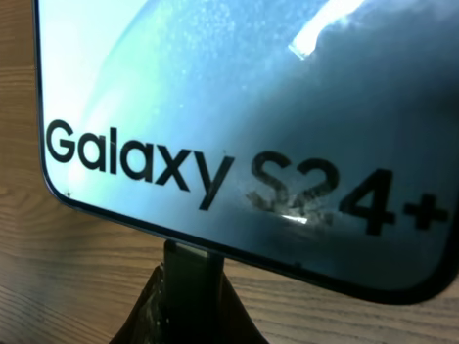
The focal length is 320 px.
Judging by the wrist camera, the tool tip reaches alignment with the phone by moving up.
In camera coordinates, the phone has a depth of 45mm.
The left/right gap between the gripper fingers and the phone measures 11mm right.
